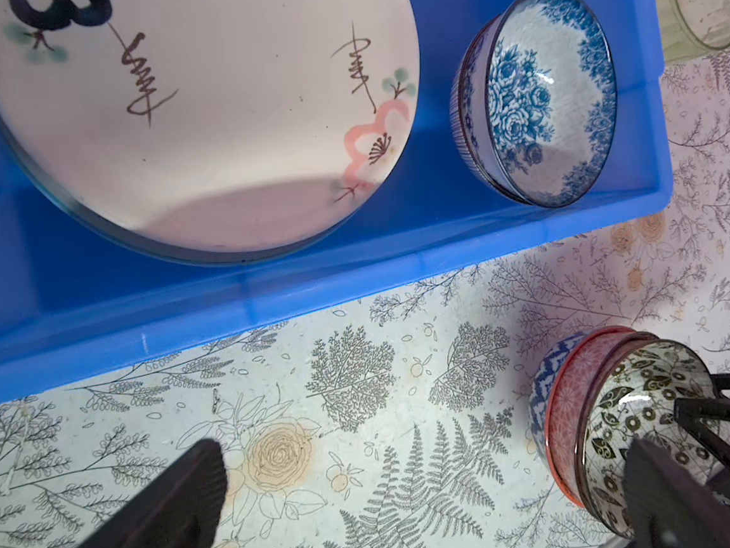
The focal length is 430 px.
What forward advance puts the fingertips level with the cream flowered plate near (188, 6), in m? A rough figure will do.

0.18 meters

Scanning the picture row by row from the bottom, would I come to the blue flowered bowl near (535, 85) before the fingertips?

No

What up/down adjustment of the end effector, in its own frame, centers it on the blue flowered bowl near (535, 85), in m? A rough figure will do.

Up: 0.03 meters

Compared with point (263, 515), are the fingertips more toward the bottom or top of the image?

Top

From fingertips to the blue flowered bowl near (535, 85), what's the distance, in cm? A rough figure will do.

26 centimeters

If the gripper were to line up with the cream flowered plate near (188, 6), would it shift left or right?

Left

